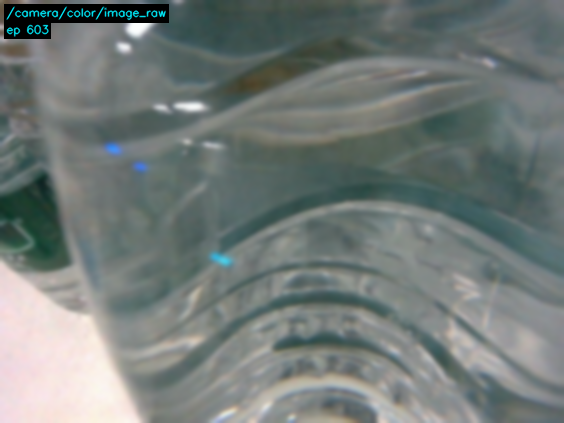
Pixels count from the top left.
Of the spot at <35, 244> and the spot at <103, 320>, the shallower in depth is the spot at <35, 244>.
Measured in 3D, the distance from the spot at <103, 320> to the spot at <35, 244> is 9.5 centimeters.
